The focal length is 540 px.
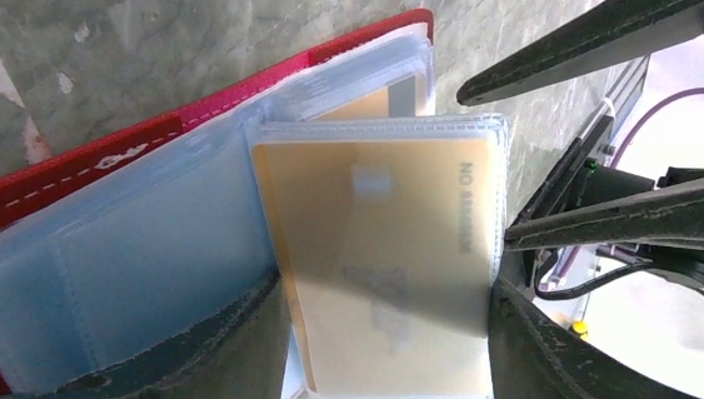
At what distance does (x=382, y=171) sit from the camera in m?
0.12

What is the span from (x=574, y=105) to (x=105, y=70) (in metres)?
0.37

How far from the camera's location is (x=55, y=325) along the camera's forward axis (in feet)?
0.33

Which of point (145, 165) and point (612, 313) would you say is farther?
point (612, 313)

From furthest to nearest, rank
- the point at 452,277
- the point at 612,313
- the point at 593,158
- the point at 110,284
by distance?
the point at 612,313 > the point at 593,158 > the point at 452,277 > the point at 110,284

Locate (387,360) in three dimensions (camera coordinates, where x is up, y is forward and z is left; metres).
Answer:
(-0.045, 0.150, -0.010)

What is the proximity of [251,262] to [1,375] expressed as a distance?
0.05 meters

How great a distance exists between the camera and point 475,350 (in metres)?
0.14

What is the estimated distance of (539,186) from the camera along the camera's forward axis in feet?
1.26

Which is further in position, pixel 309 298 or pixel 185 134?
pixel 309 298

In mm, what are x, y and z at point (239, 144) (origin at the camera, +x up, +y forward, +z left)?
(12, 123, 24)

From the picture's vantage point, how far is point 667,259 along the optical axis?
38.7 centimetres

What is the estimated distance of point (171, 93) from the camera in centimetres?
11.7

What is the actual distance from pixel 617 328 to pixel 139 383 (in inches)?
45.66

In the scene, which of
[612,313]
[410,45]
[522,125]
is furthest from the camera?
[612,313]

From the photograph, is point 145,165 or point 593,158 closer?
point 145,165

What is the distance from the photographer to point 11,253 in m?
0.09

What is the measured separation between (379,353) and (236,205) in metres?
0.06

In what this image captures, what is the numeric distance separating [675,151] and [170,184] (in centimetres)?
72.0

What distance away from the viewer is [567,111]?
38.7cm

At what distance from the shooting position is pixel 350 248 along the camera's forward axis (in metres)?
0.13

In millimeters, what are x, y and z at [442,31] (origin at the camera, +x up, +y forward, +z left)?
(62, 201, -34)

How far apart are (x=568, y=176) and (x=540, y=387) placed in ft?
1.22
